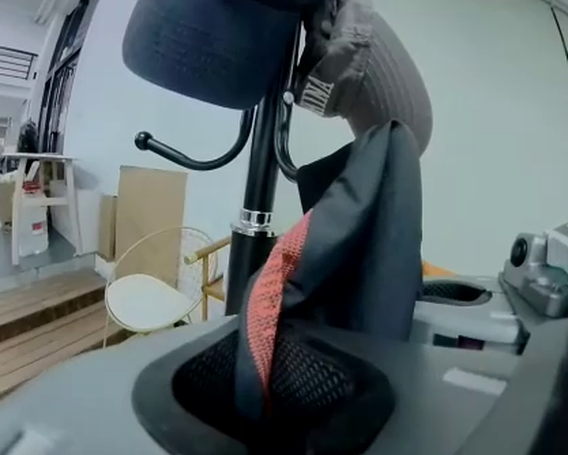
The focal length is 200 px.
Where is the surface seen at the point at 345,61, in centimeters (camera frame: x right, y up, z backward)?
(5.4, 13.4, -13.9)

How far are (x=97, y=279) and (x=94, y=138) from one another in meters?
1.137

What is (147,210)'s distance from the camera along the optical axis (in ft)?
3.451

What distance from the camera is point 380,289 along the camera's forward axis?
3.87 inches

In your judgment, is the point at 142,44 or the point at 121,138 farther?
the point at 121,138

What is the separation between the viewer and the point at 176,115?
36.72 inches

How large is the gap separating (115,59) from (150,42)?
77.57 inches

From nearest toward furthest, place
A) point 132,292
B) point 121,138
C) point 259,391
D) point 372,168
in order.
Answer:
point 259,391 → point 372,168 → point 132,292 → point 121,138

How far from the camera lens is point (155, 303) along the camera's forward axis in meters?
0.760

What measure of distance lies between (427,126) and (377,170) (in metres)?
0.097

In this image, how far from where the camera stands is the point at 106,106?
1.086 meters

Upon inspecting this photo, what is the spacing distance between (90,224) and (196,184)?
1.055 metres

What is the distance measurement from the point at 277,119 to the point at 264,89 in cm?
3.1

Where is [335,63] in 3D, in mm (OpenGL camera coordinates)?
(46, 134, -141)

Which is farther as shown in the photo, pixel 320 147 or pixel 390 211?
pixel 320 147

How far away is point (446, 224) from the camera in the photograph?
2.725ft

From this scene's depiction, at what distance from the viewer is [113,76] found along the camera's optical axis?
1030 mm

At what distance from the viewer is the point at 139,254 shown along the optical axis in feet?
3.589

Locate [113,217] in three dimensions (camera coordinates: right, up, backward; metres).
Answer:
(-1.191, 0.059, -1.159)

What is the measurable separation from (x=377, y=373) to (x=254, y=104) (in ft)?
0.571

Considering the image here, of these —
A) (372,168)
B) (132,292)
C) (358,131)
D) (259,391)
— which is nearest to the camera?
(259,391)

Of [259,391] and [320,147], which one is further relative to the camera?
[320,147]

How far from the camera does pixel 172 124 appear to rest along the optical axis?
947 mm
